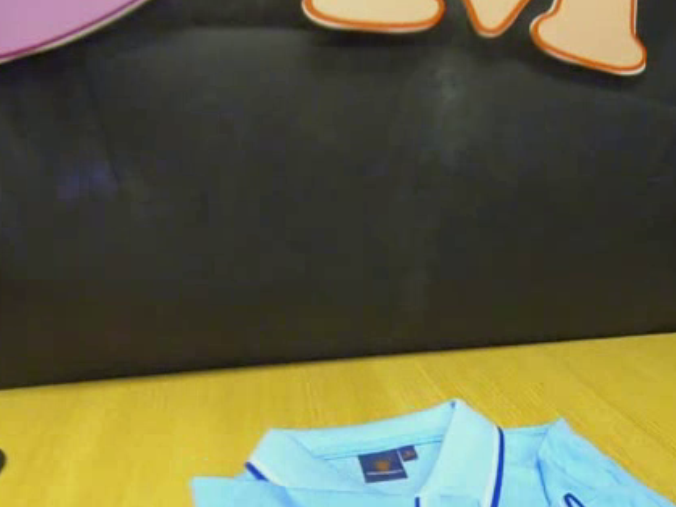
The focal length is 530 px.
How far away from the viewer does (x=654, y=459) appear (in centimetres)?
28.0

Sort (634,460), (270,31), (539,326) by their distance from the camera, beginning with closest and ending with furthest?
(634,460) → (270,31) → (539,326)

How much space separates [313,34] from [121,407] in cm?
37.9

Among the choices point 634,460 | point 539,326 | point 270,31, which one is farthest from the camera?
point 539,326

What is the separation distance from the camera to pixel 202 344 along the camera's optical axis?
1.528ft

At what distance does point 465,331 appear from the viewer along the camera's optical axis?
49.4cm

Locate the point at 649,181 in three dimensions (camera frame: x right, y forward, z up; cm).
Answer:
(31.4, 47.3, 10.3)

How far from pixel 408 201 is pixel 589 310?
0.243m

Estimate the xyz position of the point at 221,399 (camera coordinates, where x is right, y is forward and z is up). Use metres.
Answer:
(-0.106, 0.425, -0.131)

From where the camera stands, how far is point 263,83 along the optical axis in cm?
41.4

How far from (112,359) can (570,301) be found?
0.469m

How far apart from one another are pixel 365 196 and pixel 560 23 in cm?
26.4

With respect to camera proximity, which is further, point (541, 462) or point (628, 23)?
point (628, 23)

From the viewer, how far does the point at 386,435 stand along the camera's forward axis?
0.346m

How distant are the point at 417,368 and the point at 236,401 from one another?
170 millimetres

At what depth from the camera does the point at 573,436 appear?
0.983 feet

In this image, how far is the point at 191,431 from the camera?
0.375 m

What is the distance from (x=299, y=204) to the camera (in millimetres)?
445

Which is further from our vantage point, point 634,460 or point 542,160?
point 542,160

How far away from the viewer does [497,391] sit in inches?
16.21

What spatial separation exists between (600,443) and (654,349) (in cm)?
23.1

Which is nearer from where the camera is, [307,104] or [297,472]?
[297,472]

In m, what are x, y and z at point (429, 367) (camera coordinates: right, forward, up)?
(0.085, 0.467, -0.121)
